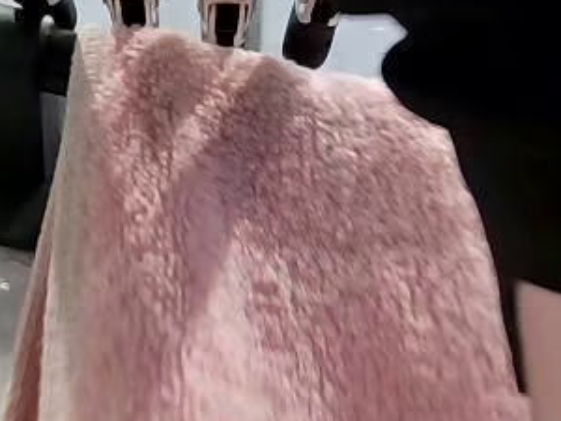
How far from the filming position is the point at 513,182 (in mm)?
61

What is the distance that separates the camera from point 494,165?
0.204 feet

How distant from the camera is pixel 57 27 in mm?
148

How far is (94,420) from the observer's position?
12.1cm

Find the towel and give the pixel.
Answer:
[244, 313]

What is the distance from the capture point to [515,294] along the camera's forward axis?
0.231 feet

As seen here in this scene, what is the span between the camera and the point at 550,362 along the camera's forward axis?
0.07 m
